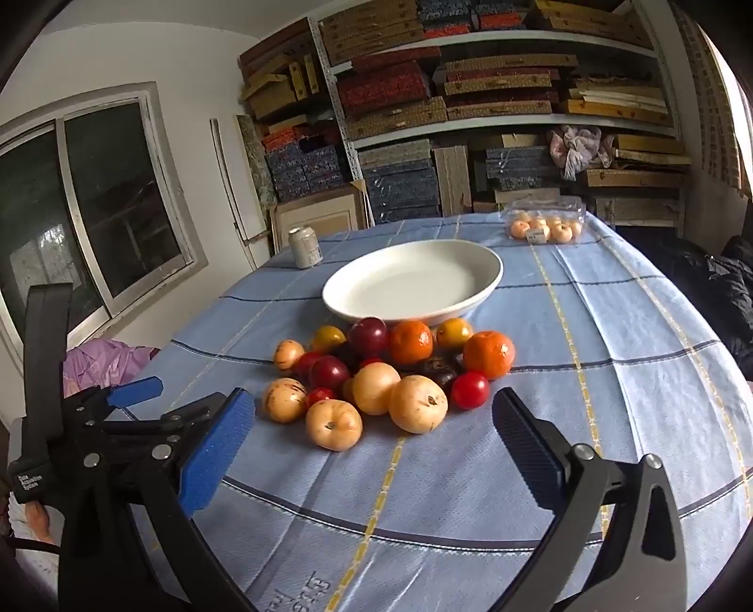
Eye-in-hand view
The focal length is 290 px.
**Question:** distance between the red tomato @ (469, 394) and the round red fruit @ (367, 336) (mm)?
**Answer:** 114

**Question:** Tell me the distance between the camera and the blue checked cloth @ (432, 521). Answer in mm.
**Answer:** 154

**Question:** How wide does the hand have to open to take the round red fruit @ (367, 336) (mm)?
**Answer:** 40

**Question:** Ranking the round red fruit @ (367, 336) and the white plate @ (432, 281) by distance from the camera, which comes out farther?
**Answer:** white plate

